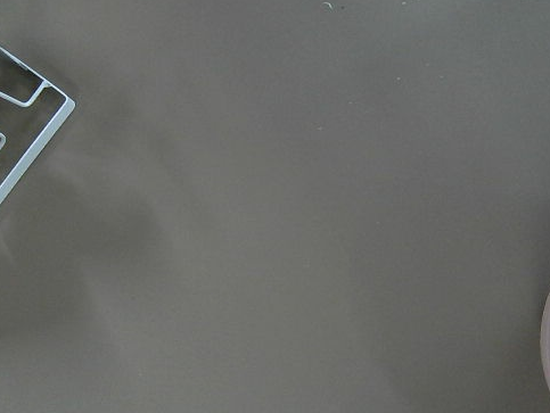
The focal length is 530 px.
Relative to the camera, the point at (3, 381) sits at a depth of 40 cm.
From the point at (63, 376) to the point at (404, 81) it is 35 cm.
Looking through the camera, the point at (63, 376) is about 40 cm away.
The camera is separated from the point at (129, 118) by 44 cm.
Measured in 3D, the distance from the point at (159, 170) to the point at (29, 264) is 13 cm.
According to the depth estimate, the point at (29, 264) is 42 cm from the camera.
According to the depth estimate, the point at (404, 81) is 43 cm from the camera.
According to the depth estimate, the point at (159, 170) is 43 cm from the camera.
